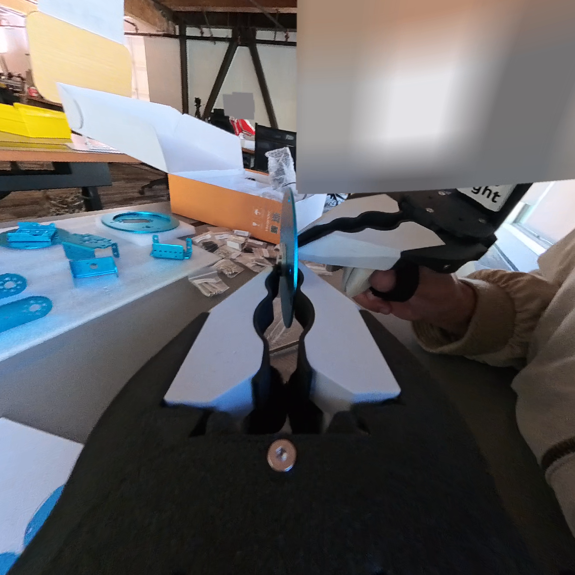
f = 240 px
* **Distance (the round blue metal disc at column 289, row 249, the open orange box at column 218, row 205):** 44.5 centimeters.
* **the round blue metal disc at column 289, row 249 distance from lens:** 12.2 centimeters.
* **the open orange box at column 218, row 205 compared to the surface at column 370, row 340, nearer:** The surface at column 370, row 340.
